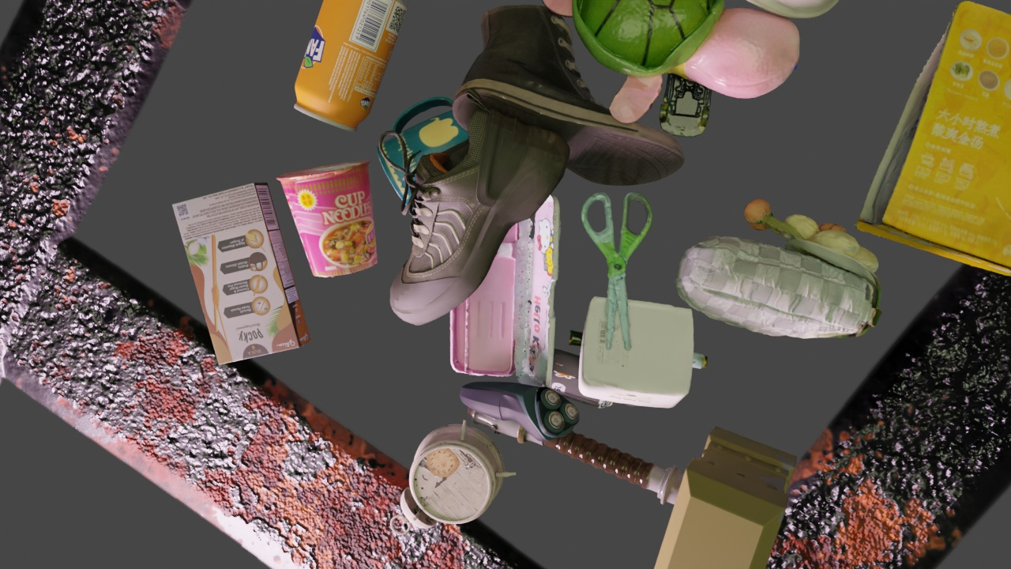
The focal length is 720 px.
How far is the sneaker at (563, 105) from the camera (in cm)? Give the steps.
Edge pixels: (467, 71), (683, 162)
Real span across the view ≈ 22.8 cm
Apparent span = √((683 - 467)² + (162 - 71)²) = 234 px
Depth = focal length × real span / apparent span = 720 × 22.8 / 234 = 70.2 cm
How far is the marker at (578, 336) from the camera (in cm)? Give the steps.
Edge pixels: (569, 337), (707, 362)
Real span across the view ≈ 14.9 cm
Apparent span = √((707 - 569)² + (362 - 337)²) = 140 px
Depth = focal length × real span / apparent span = 720 × 14.9 / 140 = 76.6 cm
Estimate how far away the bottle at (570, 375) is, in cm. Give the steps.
Edge pixels: (550, 380), (617, 403)
Real span across the view ≈ 7.5 cm
Apparent span = √((617 - 550)² + (403 - 380)²) = 71 px
Depth = focal length × real span / apparent span = 720 × 7.5 / 71 = 76.1 cm
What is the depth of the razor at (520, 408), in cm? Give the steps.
Edge pixels: (467, 383), (572, 432)
Real span across the view ≈ 11.4 cm
Apparent span = √((572 - 467)² + (432 - 383)²) = 116 px
Depth = focal length × real span / apparent span = 720 × 11.4 / 116 = 70.8 cm
